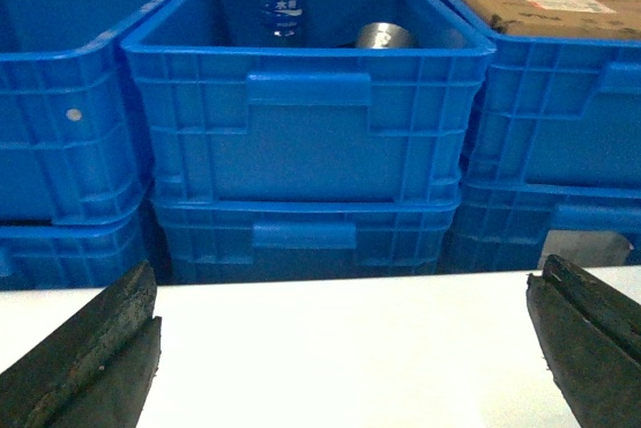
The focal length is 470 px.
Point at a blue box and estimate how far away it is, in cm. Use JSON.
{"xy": [325, 122], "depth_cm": 40.9}
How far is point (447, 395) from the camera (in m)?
0.343
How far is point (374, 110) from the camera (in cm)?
40.4
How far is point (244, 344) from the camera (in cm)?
38.0
